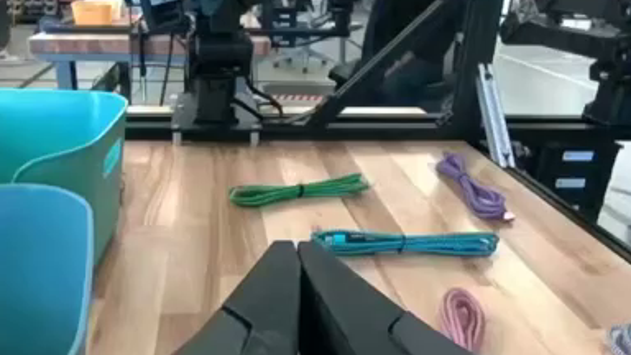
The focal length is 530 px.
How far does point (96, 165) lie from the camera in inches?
14.41

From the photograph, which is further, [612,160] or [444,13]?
[612,160]

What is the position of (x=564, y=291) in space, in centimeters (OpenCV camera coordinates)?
(19.7, 9.2, 45.2)

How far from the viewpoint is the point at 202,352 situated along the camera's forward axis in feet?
0.202

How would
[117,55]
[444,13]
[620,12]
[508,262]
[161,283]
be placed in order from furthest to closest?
1. [117,55]
2. [620,12]
3. [444,13]
4. [508,262]
5. [161,283]

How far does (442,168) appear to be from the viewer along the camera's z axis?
0.688 meters

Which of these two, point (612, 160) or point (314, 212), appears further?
point (612, 160)

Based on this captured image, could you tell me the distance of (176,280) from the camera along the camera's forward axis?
16.37 inches

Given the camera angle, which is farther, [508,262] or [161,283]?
[508,262]

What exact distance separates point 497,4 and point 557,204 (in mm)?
292

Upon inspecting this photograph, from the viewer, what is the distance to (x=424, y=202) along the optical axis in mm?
599

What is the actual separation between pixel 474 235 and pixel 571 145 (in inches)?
17.02

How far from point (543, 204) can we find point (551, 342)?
260mm

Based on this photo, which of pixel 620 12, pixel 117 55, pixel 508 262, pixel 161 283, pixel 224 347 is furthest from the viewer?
pixel 117 55

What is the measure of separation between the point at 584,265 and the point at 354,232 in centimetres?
20.3

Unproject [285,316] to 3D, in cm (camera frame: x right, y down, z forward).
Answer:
(-0.4, 1.9, 7.3)

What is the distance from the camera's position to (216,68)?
712 mm

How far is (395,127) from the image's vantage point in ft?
2.628

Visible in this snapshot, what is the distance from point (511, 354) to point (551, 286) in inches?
4.19

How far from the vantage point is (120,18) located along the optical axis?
187.5cm

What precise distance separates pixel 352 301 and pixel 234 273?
0.367m

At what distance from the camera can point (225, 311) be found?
0.074 m

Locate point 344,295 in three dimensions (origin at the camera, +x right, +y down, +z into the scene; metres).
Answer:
(0.004, 0.018, 0.082)
